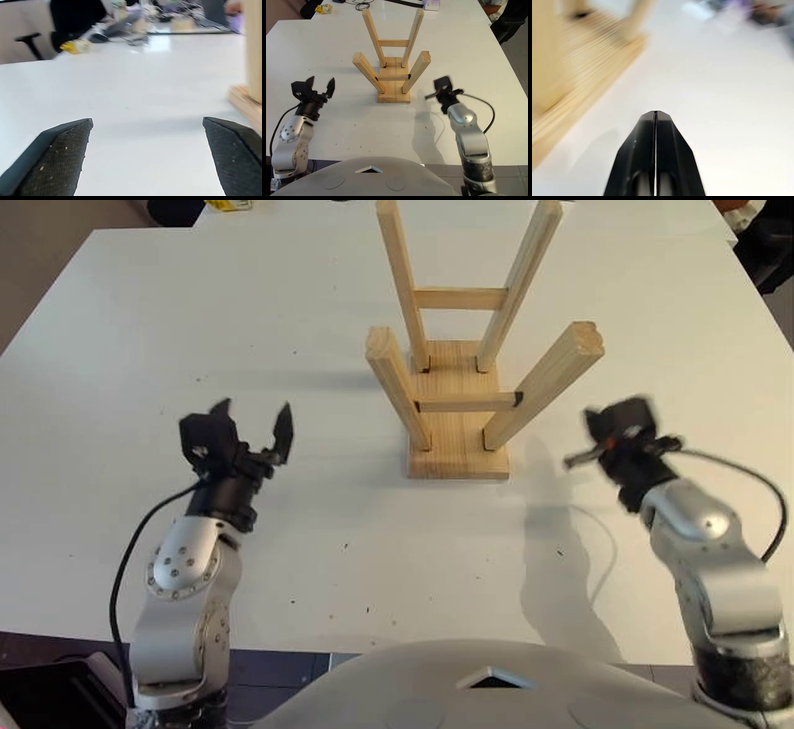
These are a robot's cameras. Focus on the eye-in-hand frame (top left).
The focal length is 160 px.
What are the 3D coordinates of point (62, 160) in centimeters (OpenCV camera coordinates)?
(-2.9, 2.6, 6.8)

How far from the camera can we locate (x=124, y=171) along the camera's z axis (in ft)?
0.624

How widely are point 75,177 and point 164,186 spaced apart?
124 mm

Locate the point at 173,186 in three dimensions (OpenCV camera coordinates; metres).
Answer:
(0.046, 0.096, 0.166)

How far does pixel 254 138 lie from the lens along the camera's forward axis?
60 mm

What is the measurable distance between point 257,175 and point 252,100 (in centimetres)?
25.2

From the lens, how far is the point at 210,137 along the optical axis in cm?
8.6

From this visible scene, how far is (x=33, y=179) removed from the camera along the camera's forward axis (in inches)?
2.11

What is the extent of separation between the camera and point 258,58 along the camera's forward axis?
217 millimetres

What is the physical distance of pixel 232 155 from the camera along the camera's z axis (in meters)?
0.064

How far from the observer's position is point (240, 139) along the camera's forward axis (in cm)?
6.0

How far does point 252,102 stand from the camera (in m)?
0.245

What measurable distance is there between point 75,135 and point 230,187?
76 mm

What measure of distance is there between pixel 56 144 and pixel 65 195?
0.023 m

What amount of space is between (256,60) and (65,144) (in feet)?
0.861

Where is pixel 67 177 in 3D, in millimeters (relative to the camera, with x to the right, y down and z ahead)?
(-28, 35, 71)

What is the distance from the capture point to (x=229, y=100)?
29.1 centimetres
